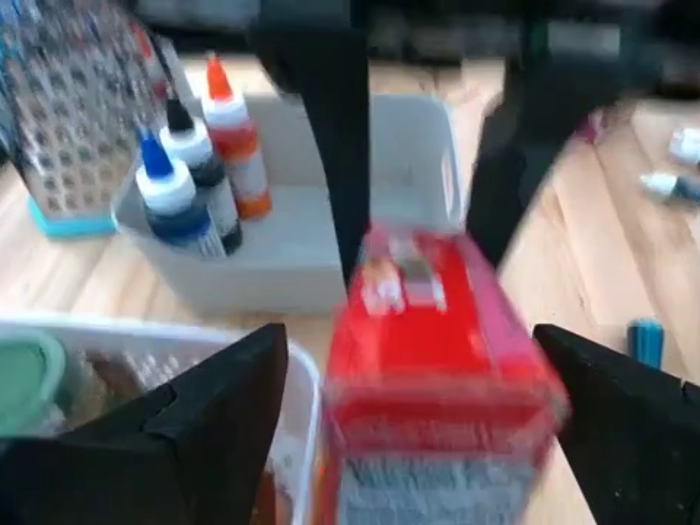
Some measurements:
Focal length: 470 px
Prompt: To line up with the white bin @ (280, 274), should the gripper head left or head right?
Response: Left.

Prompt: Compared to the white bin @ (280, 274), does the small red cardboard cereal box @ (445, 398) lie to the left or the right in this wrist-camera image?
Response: Right.

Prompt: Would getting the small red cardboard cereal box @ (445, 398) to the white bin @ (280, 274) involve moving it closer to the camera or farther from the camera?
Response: Farther.

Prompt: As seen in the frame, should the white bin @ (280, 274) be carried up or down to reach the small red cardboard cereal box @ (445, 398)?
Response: Down.

